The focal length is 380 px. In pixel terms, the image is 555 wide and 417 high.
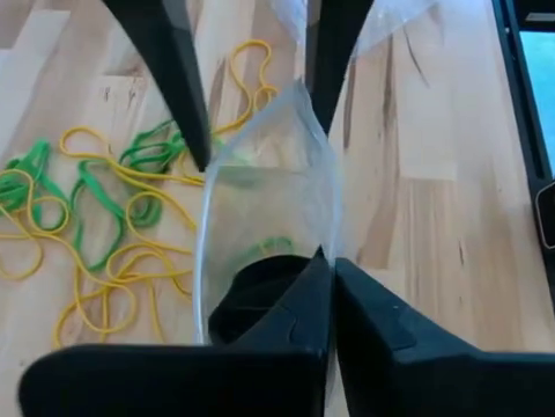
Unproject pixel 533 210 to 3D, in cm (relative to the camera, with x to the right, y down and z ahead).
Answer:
(18.7, 0.1, 26.2)

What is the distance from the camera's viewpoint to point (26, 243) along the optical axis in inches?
10.81

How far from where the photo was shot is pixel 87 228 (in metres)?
0.277

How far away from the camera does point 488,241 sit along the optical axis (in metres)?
0.255

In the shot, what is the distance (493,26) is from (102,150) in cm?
36.3

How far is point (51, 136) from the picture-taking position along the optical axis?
1.025 feet

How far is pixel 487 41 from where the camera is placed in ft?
1.081

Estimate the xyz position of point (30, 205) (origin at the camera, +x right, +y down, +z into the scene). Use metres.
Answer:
(-0.181, -0.002, 0.281)

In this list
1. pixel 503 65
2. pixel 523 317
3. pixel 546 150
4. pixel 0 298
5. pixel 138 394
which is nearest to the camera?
pixel 138 394

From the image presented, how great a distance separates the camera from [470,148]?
0.937 feet

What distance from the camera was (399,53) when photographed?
0.328 metres

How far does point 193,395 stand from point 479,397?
0.028m

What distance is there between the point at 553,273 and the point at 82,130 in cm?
36.9

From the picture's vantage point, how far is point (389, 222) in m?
0.265

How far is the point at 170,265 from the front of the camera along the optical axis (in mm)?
260

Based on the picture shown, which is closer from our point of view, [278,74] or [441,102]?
[441,102]

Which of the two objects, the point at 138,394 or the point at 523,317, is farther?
the point at 523,317

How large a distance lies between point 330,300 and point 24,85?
0.371 m

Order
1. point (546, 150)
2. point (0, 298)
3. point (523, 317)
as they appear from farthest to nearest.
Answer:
point (546, 150) > point (0, 298) > point (523, 317)

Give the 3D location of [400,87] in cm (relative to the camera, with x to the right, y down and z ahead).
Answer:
(10.5, -10.3, 31.3)

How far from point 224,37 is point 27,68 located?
0.588ft

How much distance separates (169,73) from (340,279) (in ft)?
0.285

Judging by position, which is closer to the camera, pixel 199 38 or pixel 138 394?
pixel 138 394
